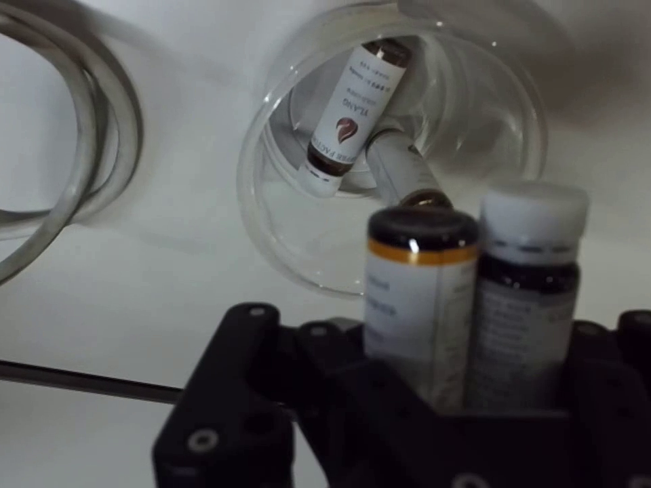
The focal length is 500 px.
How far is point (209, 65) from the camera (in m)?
0.22
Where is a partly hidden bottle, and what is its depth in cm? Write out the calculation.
Position in the image: (401, 166)
Endpoints: (379, 192), (426, 163)
Size in the image = sqrt((426 - 379)^2 + (192 - 163)^2) = 55 px
Physical size ≈ 2.3 cm
Depth = focal length * physical size / size in the image = 500 * 2.3 / 55 = 20.9 cm
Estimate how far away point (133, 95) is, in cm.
22.3
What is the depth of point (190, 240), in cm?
27.7
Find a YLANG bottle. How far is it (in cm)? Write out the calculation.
Position in the image: (357, 104)
Endpoints: (327, 103), (373, 128)
Size in the image = sqrt((373 - 327)^2 + (128 - 103)^2) = 52 px
Physical size ≈ 2.3 cm
Depth = focal length * physical size / size in the image = 500 * 2.3 / 52 = 22.1 cm
